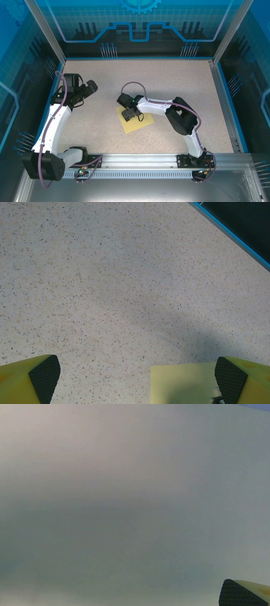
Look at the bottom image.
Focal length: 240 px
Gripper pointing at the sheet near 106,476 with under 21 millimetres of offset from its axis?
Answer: no
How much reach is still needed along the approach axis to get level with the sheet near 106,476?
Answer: 23 millimetres
